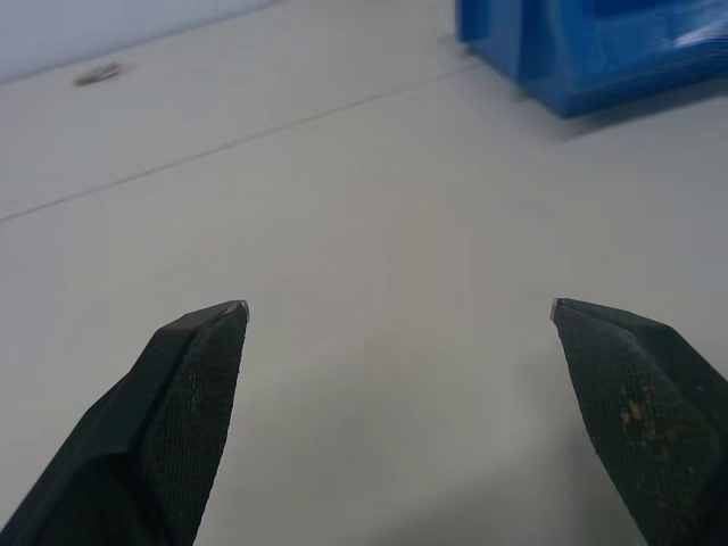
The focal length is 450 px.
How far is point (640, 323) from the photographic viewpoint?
0.076 m

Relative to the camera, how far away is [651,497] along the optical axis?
68 millimetres

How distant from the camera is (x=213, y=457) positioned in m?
0.080

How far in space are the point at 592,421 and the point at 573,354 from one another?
0.014 m

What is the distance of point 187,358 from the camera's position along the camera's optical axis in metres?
0.070

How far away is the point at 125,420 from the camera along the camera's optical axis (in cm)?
6.0

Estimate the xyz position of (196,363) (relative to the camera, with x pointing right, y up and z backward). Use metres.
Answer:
(-0.027, -0.015, -0.073)

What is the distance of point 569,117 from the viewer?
0.227 metres

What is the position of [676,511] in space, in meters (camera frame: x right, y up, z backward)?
(0.044, -0.033, -0.062)

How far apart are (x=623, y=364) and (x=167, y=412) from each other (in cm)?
7.3

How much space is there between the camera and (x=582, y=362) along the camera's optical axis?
9.0 centimetres

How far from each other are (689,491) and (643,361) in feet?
0.061

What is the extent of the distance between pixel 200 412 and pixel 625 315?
0.078 metres

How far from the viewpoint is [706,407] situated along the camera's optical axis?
0.197 feet

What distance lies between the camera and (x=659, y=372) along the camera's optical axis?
0.066 metres

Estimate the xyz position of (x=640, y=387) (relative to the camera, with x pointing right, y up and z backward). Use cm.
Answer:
(4.4, -1.8, -7.0)
